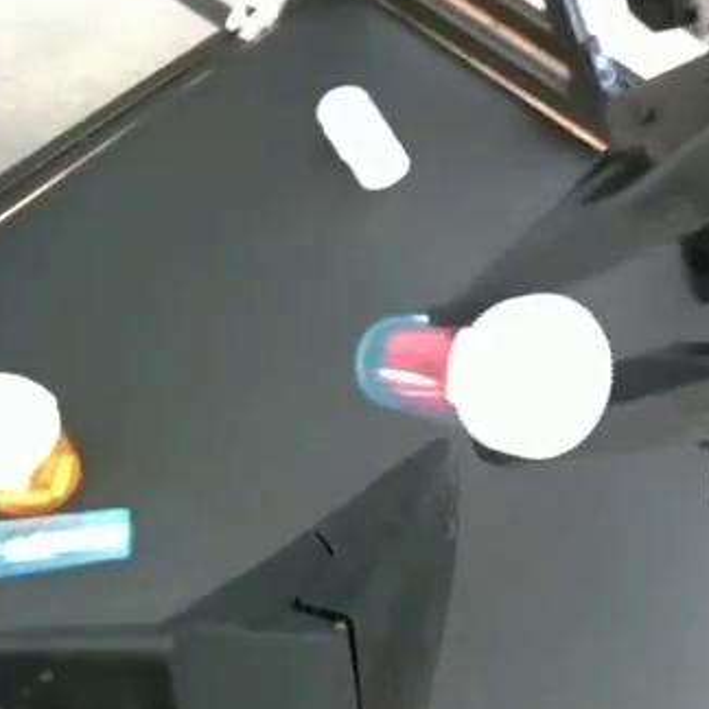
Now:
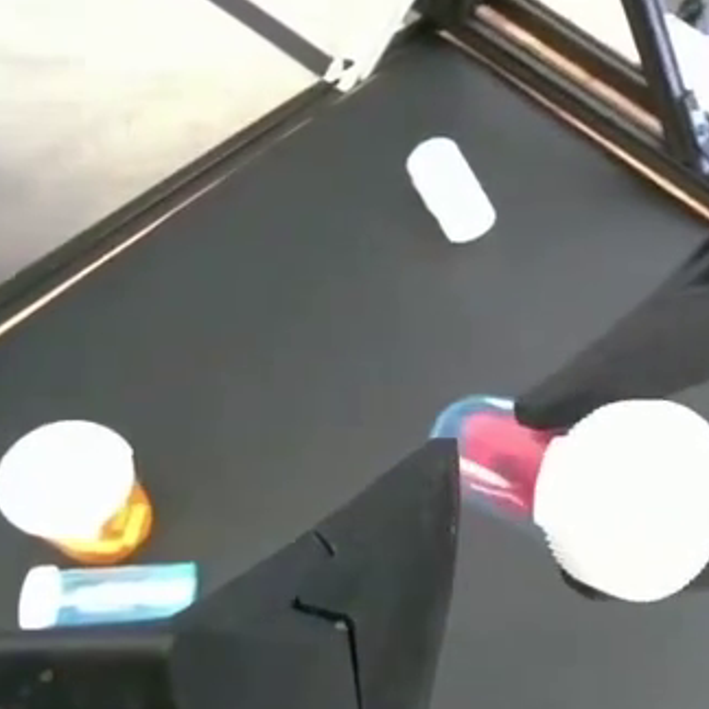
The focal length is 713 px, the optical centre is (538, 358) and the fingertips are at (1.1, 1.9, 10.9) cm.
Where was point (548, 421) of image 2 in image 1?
[456, 319]
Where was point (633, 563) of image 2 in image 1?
[533, 425]
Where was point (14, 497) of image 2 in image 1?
out of view
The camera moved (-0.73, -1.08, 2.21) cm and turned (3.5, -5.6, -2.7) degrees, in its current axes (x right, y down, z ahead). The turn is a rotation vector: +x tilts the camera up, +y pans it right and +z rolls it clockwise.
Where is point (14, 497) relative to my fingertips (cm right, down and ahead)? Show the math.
In image 1: out of view, so can't triangulate
Estimated depth ≈ 26.5 cm
Right of the camera ≈ -19.7 cm
Down from the camera ≈ 5.3 cm
Offset = (right, down, depth) - fingertips = (-19.7, 5.3, 26.5) - (1.1, 1.9, 10.9) = (-20.8, 3.4, 15.6) cm
Between the fingers? no
